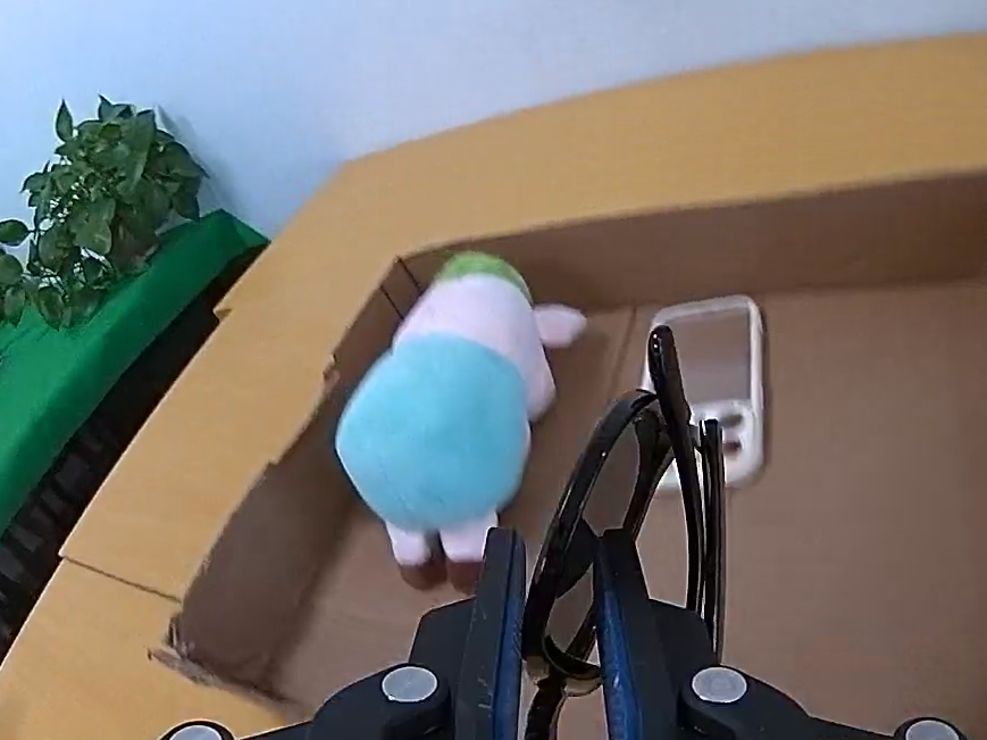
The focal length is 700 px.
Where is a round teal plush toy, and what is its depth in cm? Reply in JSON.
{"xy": [429, 445], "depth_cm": 34.1}
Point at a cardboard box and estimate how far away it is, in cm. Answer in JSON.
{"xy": [914, 537], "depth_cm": 29.7}
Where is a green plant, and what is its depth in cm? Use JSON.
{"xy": [119, 177], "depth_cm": 104.0}
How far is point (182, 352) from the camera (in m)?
1.194
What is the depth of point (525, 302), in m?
0.431
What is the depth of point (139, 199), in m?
1.064
